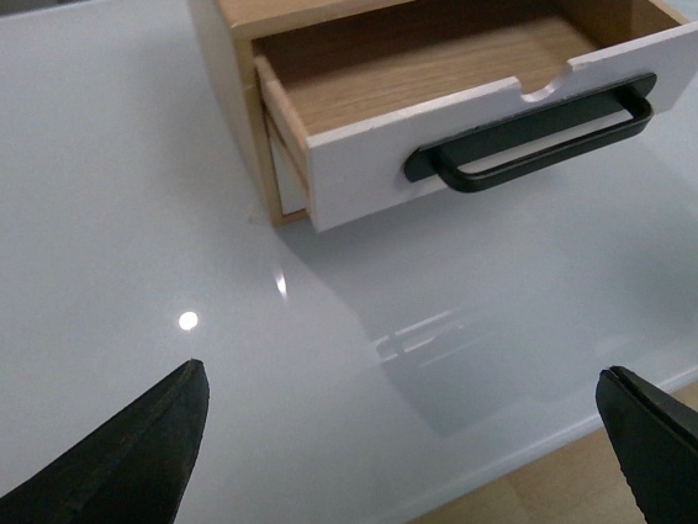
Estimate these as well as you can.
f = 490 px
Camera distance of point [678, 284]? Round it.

about 45cm

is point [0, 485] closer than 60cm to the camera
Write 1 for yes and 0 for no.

1

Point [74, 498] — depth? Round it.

about 6cm

